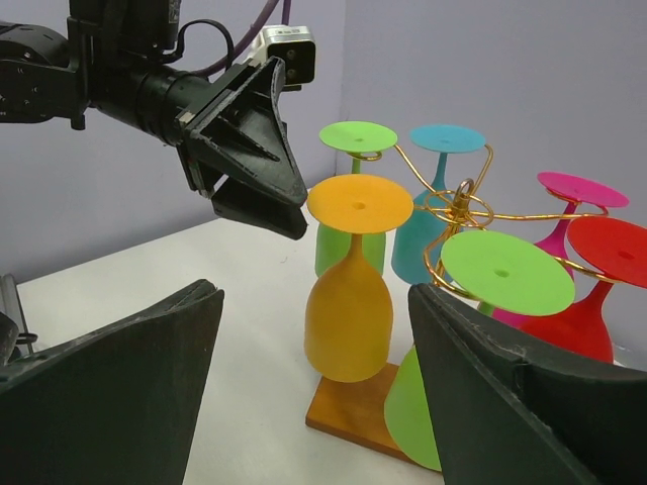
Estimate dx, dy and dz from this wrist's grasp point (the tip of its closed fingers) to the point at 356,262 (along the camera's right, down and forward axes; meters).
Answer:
(0.031, 0.000, 0.174)

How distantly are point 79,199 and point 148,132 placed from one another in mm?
503

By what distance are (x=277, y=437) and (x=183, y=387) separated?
16.82 inches

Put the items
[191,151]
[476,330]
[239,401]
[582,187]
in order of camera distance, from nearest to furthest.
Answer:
[476,330] → [191,151] → [582,187] → [239,401]

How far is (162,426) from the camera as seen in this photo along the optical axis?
9.5cm

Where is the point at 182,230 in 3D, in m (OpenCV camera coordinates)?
(-0.293, -0.018, 0.838)

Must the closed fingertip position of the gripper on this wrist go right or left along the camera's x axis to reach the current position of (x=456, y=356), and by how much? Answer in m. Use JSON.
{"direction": "right", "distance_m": 0.038}

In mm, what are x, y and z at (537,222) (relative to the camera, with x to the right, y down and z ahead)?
(371, -28, 675)

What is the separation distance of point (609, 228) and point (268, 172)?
23.8 cm

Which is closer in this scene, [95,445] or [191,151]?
[95,445]

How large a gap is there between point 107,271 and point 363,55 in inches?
26.69

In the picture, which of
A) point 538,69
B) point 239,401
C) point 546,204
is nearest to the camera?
point 239,401

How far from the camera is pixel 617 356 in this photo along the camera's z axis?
24.58 inches

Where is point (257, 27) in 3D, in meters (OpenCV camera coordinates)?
(-0.051, -0.170, 0.317)

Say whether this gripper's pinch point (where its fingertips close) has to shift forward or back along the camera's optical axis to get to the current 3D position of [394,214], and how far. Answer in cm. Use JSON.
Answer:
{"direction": "forward", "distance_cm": 12.2}

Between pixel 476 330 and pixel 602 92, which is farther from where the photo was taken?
pixel 602 92

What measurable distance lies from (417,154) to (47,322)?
0.740 metres

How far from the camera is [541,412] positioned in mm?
66

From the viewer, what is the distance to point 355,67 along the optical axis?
88.6 cm

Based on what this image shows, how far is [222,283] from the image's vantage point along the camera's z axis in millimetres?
710

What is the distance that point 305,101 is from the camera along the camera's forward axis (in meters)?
0.911

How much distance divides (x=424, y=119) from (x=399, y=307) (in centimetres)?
37.7

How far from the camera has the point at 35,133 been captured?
62.3 cm

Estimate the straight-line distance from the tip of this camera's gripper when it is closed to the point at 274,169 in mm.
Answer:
130

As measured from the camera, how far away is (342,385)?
1.745ft

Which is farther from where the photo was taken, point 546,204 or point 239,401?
point 546,204

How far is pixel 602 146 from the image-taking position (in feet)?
1.828
